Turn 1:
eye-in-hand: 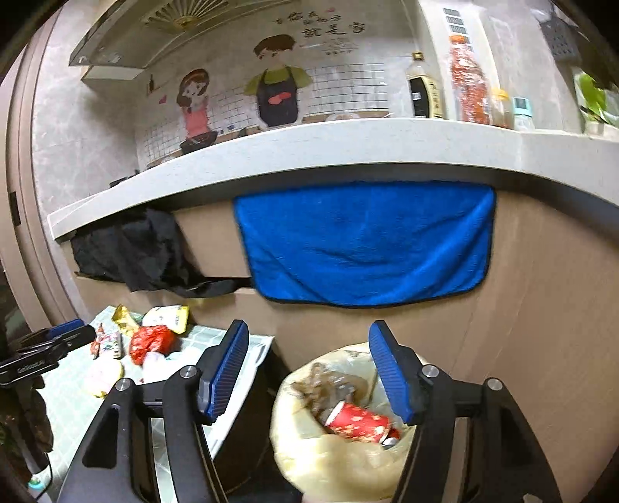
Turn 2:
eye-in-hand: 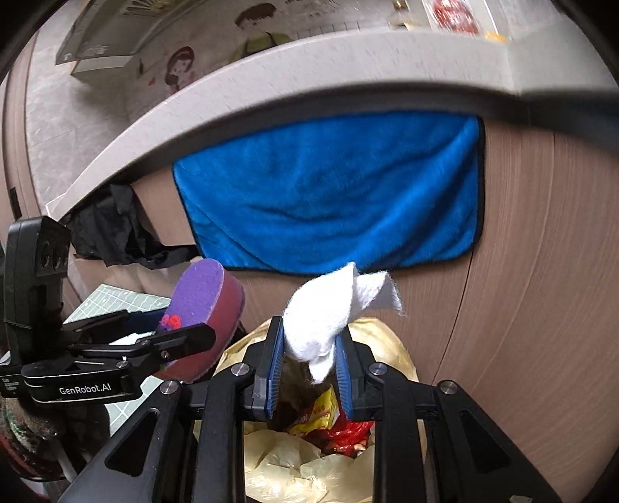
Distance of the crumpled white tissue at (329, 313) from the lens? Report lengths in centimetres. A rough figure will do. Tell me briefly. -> 10 centimetres.
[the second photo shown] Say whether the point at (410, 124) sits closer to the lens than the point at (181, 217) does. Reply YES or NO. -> YES.
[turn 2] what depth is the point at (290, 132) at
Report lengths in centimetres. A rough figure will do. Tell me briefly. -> Maybe 21 centimetres.
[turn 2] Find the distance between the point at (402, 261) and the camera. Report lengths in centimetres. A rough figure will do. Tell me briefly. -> 24 centimetres.
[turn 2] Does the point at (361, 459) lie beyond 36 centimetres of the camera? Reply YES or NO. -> NO.
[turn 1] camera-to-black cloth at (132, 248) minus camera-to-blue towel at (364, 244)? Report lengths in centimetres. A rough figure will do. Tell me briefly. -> Around 12 centimetres, I think.
